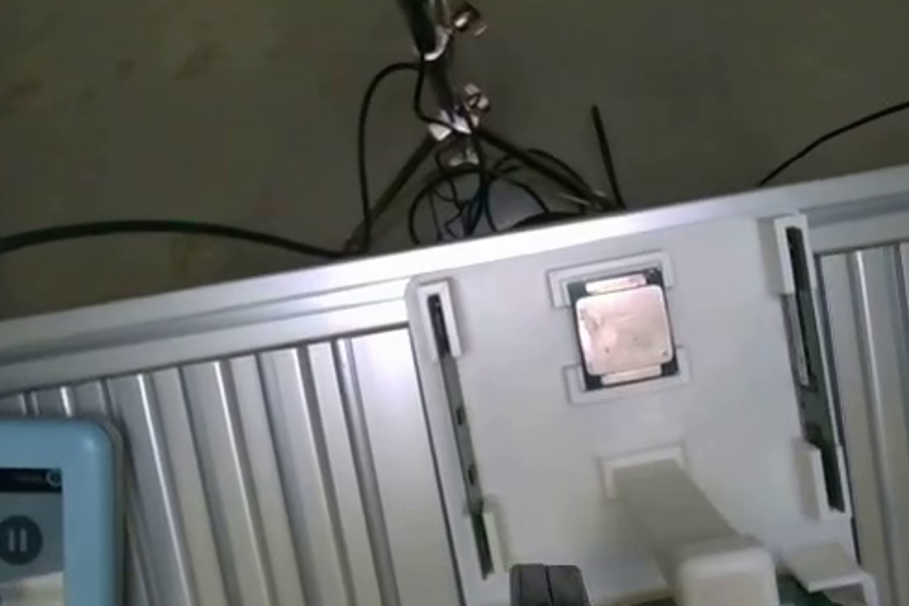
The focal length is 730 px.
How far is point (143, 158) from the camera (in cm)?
120.3
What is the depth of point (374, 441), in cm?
36.9
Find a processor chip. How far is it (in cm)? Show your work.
Pixel: (624, 325)
Endpoints: (614, 278), (632, 381)
Span in the image = √((632 - 614)² + (381 - 278)²) = 105 px
True span ≈ 4.9 cm
Distance = focal length × true span / span in the image = 730 × 4.9 / 105 = 34.1 cm
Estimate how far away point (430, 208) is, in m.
1.137
